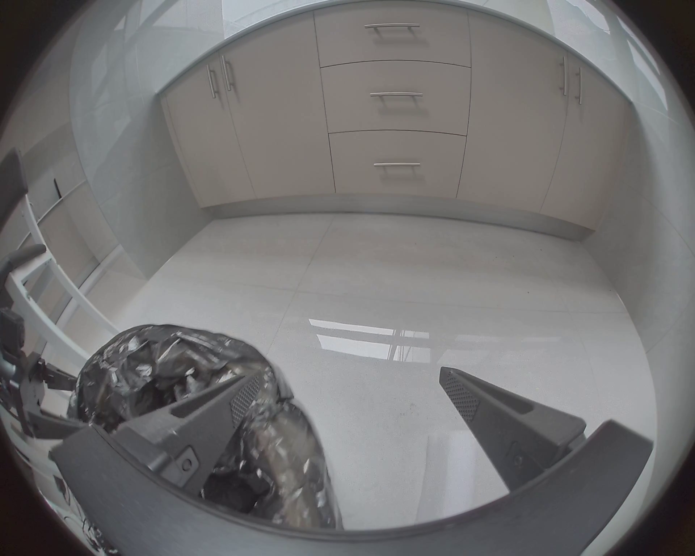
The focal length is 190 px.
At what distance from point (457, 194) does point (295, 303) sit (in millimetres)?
645

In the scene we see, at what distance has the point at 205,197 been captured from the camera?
2.566ft

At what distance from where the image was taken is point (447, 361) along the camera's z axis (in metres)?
0.32

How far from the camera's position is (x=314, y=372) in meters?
0.33

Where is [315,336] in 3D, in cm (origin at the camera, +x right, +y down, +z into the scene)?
(-6.9, 12.4, 39.1)

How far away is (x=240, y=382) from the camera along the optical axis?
0.07 meters

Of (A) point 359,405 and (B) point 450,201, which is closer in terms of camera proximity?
(A) point 359,405

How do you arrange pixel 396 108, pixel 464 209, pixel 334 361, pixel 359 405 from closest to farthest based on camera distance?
pixel 359 405 → pixel 334 361 → pixel 396 108 → pixel 464 209

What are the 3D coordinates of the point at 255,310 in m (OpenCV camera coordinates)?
(-0.240, 0.084, 0.452)

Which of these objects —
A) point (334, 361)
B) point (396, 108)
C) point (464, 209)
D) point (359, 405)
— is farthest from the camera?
point (464, 209)

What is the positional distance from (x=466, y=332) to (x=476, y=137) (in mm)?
578

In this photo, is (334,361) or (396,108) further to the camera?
(396,108)

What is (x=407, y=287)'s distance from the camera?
0.46m

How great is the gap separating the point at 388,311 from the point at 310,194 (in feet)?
1.82

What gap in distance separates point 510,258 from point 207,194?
134.2 cm

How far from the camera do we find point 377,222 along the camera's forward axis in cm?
71.1

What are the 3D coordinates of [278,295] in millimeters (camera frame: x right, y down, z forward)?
(-186, 45, 483)

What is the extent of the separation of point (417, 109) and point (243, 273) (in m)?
0.74

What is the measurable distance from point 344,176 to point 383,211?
0.22 metres

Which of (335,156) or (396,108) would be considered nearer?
(396,108)

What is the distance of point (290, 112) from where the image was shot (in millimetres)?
486

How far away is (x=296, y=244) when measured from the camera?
647 mm

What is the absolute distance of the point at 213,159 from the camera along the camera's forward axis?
63.2 centimetres
